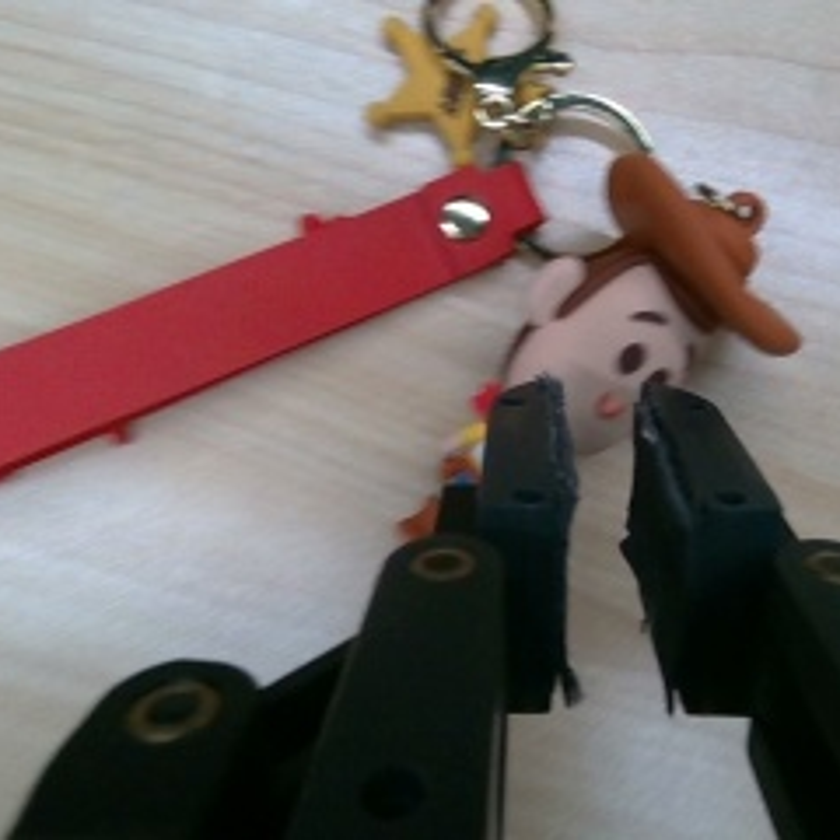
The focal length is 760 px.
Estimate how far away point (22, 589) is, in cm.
12.7
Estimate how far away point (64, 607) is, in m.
0.128
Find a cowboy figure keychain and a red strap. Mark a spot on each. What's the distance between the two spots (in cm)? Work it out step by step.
Cowboy figure keychain: pixel (624, 306), depth ≈ 10.6 cm
Red strap: pixel (64, 386), depth ≈ 11.6 cm
Gap across the image ≈ 8.5 cm
Depth gap = 11.6 - 10.6 = 1.0 cm
Distance = √(gap across the image² + depth gap²) = √(8.5² + 1.0²) = 8.6 cm
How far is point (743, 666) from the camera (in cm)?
7.9
